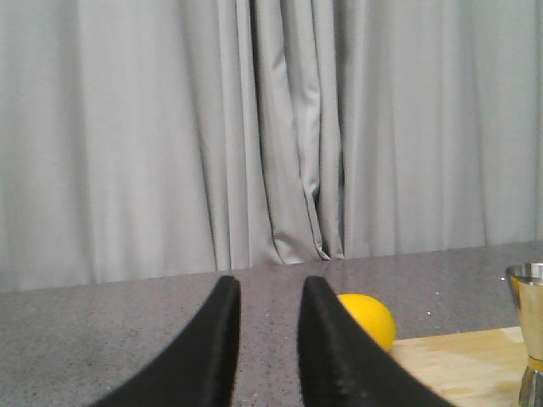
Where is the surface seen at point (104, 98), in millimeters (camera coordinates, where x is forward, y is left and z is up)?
(681, 271, 142)

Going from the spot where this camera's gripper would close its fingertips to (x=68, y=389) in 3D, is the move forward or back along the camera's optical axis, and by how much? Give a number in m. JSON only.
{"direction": "forward", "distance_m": 0.285}

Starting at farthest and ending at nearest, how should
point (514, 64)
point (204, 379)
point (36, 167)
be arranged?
1. point (514, 64)
2. point (36, 167)
3. point (204, 379)

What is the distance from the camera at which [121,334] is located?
506 millimetres

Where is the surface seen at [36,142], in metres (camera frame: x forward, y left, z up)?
(0.642, 0.358, 0.066)

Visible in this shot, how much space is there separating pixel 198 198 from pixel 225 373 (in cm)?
63.6

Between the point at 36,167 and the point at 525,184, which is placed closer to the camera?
the point at 36,167

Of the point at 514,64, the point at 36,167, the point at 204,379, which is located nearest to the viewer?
the point at 204,379

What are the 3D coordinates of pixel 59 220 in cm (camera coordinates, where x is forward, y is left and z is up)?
(67.0, 33.7, -5.5)

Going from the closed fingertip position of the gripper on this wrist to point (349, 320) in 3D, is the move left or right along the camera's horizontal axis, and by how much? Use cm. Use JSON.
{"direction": "right", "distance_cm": 1.7}

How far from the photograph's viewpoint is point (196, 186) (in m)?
0.70

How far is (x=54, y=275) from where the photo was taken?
2.232 feet

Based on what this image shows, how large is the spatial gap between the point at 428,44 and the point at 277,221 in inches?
16.71

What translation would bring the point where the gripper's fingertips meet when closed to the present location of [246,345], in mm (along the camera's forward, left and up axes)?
(351, 28, -144)

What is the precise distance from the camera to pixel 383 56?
752 mm

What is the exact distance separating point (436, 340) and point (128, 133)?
535 millimetres

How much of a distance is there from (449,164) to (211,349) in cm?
79.1

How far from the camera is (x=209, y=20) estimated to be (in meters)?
0.68

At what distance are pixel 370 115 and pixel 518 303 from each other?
1.675 ft

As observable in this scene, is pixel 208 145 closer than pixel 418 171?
Yes

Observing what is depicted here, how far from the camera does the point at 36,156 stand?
0.65 metres

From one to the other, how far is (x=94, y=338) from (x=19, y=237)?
26.3 cm

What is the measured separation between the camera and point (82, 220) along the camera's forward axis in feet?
2.27

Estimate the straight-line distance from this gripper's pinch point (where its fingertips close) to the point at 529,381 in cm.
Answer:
26.8

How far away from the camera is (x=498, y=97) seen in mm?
806

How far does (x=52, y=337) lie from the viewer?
50.7 cm

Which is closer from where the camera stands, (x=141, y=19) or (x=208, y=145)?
(x=141, y=19)
